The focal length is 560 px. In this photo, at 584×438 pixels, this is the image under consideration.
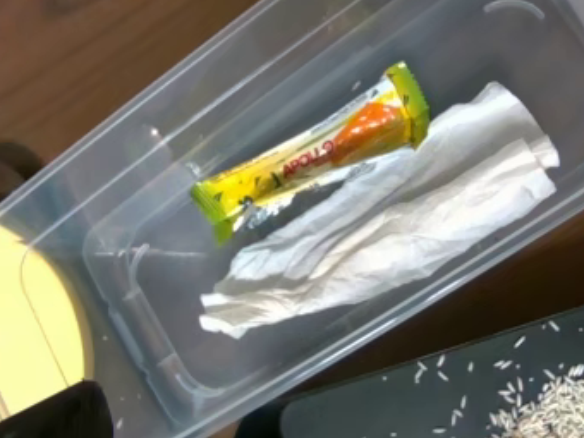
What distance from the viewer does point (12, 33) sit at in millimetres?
407

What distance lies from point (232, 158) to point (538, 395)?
0.21 metres

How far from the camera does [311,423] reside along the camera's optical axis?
0.32 meters

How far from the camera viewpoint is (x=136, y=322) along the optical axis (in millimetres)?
358

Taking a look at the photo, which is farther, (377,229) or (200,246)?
(200,246)

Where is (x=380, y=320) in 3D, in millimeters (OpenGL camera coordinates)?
(47, -54, -293)

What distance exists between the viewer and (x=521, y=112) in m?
0.26

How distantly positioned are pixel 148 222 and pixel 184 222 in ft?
0.08

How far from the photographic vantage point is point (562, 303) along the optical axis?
0.895 feet

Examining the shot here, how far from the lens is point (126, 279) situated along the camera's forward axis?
1.184 feet

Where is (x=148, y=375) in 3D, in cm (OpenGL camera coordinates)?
(-8.5, -9.5, -35.3)

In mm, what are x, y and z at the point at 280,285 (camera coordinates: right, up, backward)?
(-5, -36, -305)

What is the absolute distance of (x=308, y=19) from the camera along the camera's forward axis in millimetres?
294

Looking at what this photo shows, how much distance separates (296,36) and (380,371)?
189 millimetres

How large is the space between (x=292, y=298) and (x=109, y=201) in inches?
4.85

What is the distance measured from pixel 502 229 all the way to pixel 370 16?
13.7cm

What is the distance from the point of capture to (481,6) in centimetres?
28.9

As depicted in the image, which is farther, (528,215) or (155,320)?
(155,320)

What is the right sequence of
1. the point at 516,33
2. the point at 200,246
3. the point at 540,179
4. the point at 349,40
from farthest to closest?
the point at 200,246, the point at 349,40, the point at 516,33, the point at 540,179

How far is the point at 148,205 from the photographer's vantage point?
34.7 cm

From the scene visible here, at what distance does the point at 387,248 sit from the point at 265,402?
4.82 inches

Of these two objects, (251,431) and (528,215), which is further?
(251,431)

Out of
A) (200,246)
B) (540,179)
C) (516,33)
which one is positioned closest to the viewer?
(540,179)
